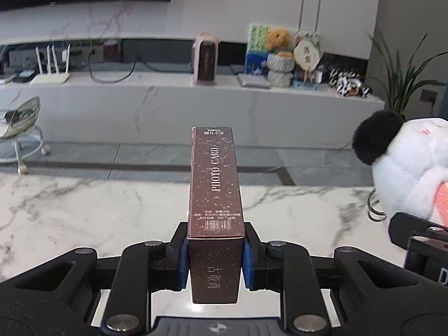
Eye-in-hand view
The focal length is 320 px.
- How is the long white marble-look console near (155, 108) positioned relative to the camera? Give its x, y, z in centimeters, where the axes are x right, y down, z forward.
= (-29.8, -22.1, 149.7)
